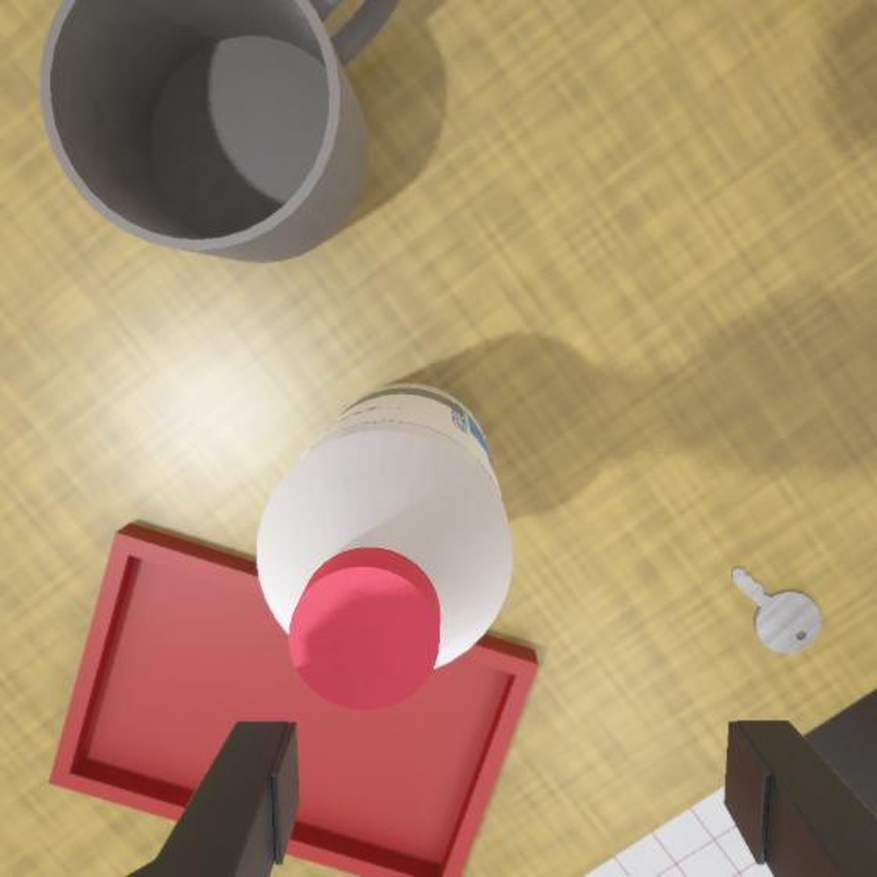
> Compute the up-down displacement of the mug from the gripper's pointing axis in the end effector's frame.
Up: 0.148 metres.
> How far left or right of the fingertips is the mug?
Left: 0.100 metres.
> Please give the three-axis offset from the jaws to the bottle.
Left: 0.025 metres / up: 0.034 metres / forward: 0.043 metres.
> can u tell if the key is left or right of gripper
Right.
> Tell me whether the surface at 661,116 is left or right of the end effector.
Right.
